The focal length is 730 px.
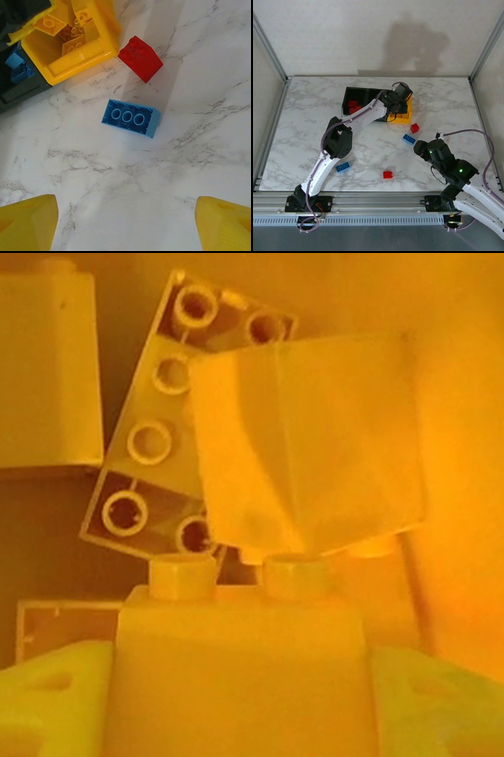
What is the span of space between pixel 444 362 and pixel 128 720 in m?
0.09

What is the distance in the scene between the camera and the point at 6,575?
166 millimetres

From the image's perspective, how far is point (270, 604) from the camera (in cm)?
8.8

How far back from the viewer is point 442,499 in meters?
0.14

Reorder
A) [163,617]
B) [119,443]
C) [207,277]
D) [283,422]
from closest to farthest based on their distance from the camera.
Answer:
[163,617], [283,422], [119,443], [207,277]

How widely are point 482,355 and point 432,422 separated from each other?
17 mm

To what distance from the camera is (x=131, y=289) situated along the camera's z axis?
0.573 ft

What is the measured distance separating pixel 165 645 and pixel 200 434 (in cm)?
6.7

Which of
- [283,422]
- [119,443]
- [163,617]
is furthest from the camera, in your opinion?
[119,443]

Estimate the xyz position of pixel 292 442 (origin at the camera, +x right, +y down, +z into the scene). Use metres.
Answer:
(0.007, -0.011, 0.126)

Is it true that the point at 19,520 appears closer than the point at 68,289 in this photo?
No

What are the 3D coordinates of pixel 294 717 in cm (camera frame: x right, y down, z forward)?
(0.5, 2.3, 8.1)

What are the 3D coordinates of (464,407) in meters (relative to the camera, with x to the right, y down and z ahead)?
(0.038, -0.018, 0.129)

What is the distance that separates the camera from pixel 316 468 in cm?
12.8

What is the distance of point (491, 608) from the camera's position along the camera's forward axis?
0.428 feet

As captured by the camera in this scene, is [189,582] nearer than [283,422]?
Yes

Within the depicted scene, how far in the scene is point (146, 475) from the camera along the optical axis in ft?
0.50

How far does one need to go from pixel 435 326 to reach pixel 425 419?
0.71 inches

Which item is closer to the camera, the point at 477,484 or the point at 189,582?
the point at 189,582

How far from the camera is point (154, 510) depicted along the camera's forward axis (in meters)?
0.15

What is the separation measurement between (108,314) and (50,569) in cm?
6.3

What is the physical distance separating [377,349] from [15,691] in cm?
8.9

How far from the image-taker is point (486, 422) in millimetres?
125
